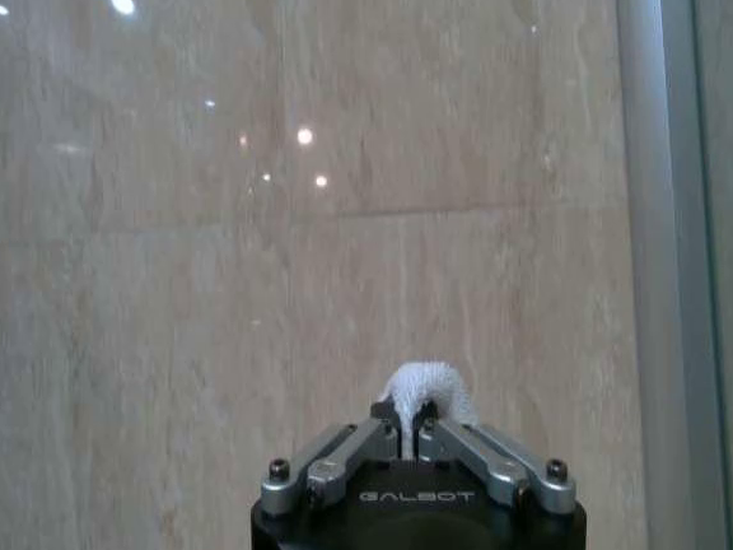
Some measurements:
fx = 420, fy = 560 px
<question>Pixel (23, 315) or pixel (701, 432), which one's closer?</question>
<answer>pixel (701, 432)</answer>
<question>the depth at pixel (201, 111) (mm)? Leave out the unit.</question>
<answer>330</answer>
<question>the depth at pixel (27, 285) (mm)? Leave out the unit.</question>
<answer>326</answer>
